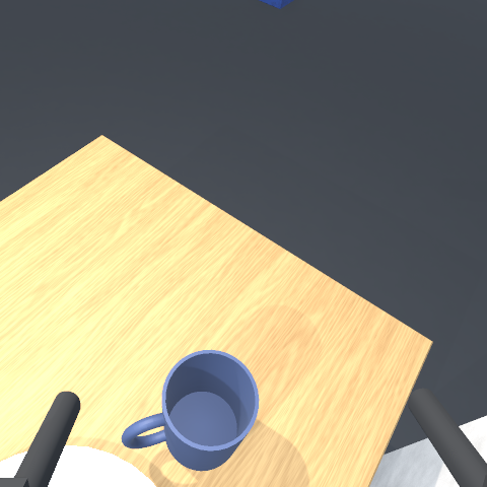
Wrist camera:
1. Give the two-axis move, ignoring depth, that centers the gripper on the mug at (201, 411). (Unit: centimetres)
left: 2.0 cm and down: 21.0 cm
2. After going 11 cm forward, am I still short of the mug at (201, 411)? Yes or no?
yes
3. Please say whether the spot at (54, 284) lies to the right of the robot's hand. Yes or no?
no
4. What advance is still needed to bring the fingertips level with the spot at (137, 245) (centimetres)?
~39.9 cm
